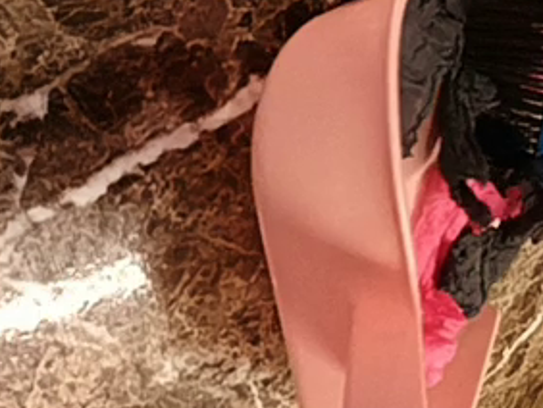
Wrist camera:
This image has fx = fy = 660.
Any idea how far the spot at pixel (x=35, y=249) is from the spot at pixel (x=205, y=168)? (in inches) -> The distance is about 1.9 in.
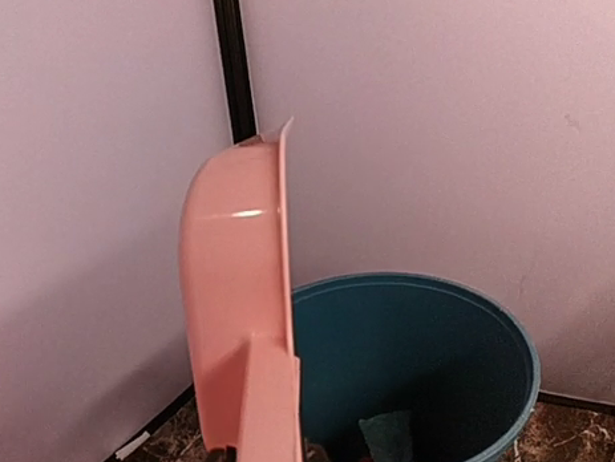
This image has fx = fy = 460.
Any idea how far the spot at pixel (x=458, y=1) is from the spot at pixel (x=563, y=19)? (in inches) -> The distance is about 5.4 in.
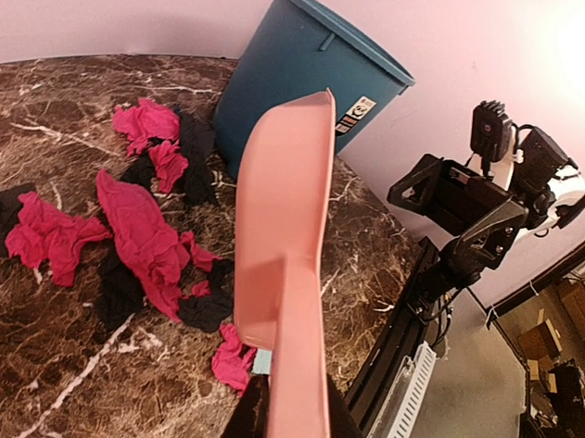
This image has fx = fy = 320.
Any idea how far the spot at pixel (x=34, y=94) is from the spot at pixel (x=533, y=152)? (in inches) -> The distance is about 25.8 in.
